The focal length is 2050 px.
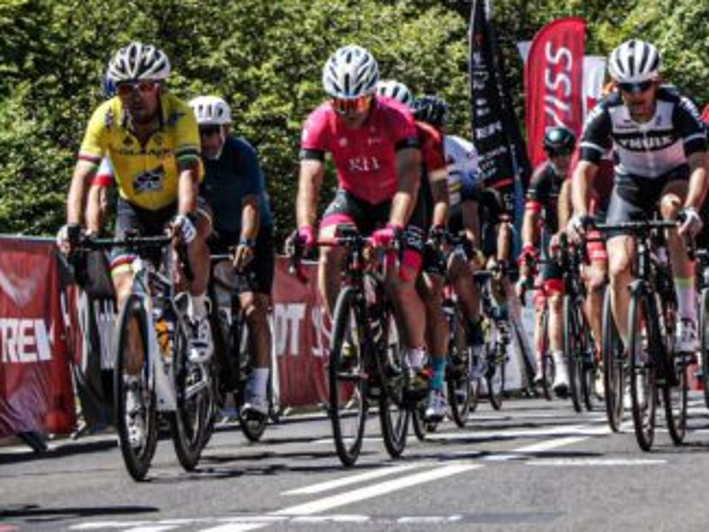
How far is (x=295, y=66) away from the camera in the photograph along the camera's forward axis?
34870 millimetres

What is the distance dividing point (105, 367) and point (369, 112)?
4.22 metres

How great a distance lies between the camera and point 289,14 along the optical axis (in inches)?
1379

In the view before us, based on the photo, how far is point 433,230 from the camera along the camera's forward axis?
483 inches

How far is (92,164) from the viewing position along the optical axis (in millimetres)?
11404

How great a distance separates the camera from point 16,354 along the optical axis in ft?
46.7

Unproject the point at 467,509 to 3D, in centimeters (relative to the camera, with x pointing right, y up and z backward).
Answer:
(47, -101, -857)

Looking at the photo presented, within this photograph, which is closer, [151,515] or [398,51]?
[151,515]

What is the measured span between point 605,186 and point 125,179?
5.18 m

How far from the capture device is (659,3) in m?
50.2

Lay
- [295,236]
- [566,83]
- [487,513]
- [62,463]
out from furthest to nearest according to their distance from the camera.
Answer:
1. [566,83]
2. [62,463]
3. [295,236]
4. [487,513]

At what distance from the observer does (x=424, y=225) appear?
41.7ft

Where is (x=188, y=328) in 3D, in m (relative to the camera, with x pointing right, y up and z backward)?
(-0.92, -0.34, -11.36)

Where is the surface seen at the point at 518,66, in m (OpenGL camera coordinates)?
(4.31, 5.26, -53.87)

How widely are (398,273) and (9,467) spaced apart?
2.84 m

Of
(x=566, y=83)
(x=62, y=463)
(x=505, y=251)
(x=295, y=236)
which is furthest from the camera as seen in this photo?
(x=566, y=83)

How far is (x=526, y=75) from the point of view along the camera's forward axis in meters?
27.7

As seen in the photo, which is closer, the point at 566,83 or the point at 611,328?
the point at 611,328

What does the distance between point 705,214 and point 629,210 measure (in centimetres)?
414

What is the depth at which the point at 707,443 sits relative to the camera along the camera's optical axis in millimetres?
11987

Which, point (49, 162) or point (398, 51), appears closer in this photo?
point (49, 162)

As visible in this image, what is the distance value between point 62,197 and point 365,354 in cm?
1777

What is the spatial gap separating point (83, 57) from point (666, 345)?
21.4 m
